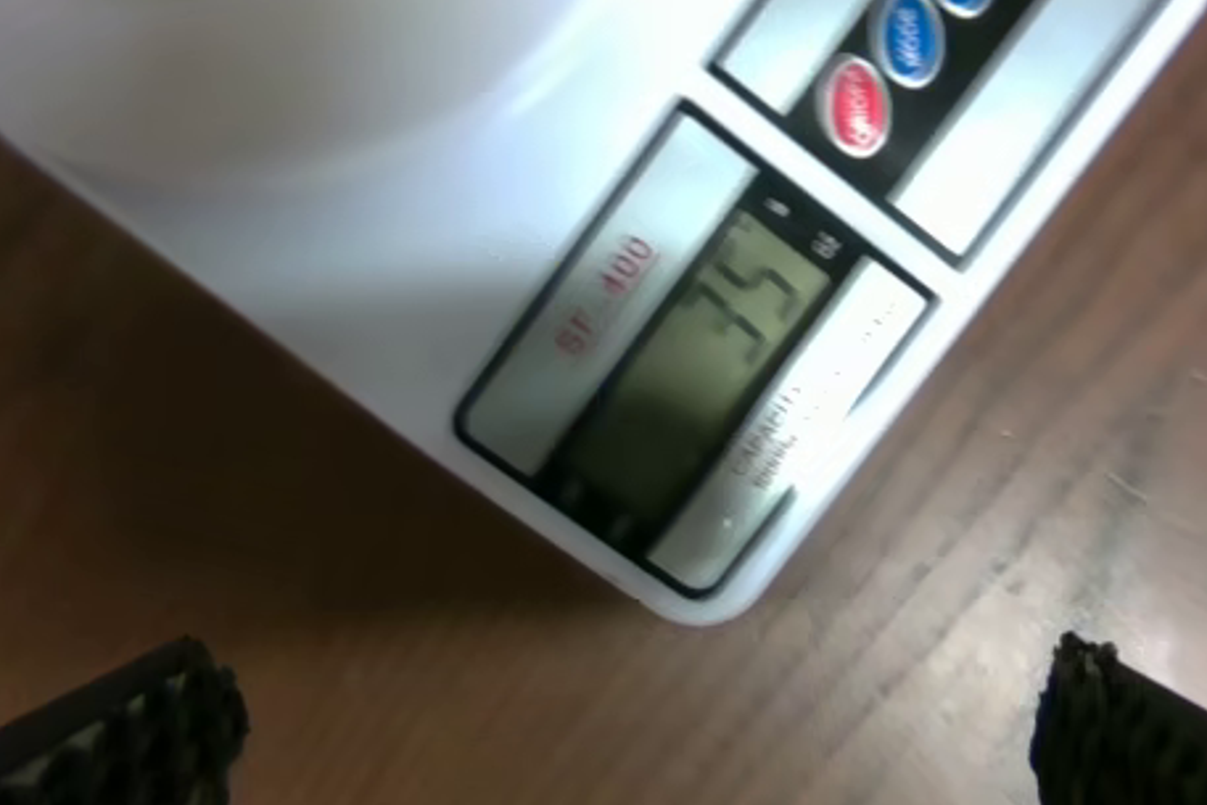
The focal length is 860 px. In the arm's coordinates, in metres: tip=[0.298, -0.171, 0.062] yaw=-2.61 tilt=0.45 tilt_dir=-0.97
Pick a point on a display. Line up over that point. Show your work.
Display: pixel (643, 447)
Where the gripper would land: (650, 594)
Error right in the image: about -0.002 m
Error up in the image: about 0.026 m
Image right, in the arm's axes = (cos(yaw), sin(yaw)) = (cos(-2.61), sin(-2.61)) = (-0.862, -0.507)
Image up, in the arm's axes = (-sin(yaw), cos(yaw)) = (0.507, -0.862)
Move = error right * image right + error up * image up = -0.002 * (-0.862, -0.507) + 0.026 * (0.507, -0.862) = (0.015, -0.021) m
Target = tip + move = (0.298, -0.171) + (0.015, -0.021) = (0.313, -0.192) m
Distance to move = sqrt(0.015^2 + (-0.021)^2) = 0.026 m
Lined up to begin with (within 0.02 m)? 0.026 >= 0.02, so no
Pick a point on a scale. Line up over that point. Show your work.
Scale: pixel (619, 178)
Where the gripper would land: (650, 594)
Error right in the image: about -0.006 m
Error up in the image: about 0.071 m
Image right, in the arm's axes = (cos(yaw), sin(yaw)) = (cos(-2.61), sin(-2.61)) = (-0.862, -0.507)
Image up, in the arm's axes = (-sin(yaw), cos(yaw)) = (0.507, -0.862)
Move = error right * image right + error up * image up = -0.006 * (-0.862, -0.507) + 0.071 * (0.507, -0.862) = (0.041, -0.058) m
Target = tip + move = (0.298, -0.171) + (0.041, -0.058) = (0.339, -0.229) m
Distance to move = sqrt(0.041^2 + (-0.058)^2) = 0.071 m
Lined up to begin with (within 0.02 m)? 0.071 >= 0.02, so no
